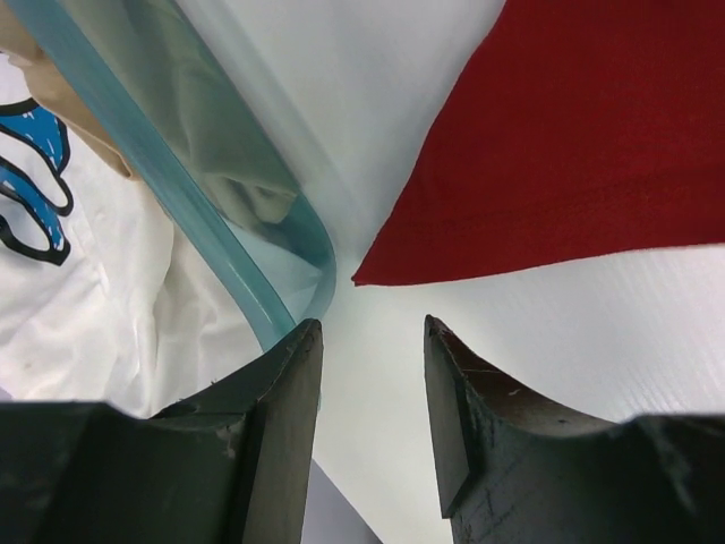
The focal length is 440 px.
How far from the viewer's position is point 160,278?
24.0 centimetres

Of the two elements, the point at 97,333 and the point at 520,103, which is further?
the point at 97,333

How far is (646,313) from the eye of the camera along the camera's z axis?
17.7cm

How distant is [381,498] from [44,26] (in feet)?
1.136

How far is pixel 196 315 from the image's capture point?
0.248m

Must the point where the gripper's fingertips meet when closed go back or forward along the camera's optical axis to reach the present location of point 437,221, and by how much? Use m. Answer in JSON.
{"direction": "forward", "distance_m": 0.042}

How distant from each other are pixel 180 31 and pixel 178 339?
6.05 inches

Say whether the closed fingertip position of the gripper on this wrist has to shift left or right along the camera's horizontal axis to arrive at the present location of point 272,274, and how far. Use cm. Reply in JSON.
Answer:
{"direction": "left", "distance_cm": 4.9}

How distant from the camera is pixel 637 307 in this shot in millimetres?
177

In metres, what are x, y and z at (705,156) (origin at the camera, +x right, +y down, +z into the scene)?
(0.108, -0.037, 0.140)

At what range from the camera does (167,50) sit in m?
0.188

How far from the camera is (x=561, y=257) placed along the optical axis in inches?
7.01

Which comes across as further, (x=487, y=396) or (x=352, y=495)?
(x=352, y=495)

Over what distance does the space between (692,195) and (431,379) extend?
0.109m

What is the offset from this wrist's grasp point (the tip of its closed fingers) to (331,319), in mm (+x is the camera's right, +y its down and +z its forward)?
(-23, 8, 114)

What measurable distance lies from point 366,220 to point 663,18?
0.435ft

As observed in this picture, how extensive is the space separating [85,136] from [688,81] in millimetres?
249

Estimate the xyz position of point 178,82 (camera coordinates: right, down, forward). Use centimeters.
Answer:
(-8.0, -8.0, 18.5)

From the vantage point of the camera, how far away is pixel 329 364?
11.27 inches

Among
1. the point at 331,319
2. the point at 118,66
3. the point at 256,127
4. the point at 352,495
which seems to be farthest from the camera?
the point at 352,495

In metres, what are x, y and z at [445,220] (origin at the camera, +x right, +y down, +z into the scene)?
(0.033, -0.022, 0.189)

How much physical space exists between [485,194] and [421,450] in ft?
0.613

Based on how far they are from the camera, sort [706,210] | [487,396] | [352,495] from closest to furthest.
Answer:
[487,396] → [706,210] → [352,495]

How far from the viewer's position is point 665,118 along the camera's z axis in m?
0.139

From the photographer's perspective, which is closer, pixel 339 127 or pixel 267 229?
pixel 339 127

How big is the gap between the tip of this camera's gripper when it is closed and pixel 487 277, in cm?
7.7

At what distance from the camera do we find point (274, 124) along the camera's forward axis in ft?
0.688
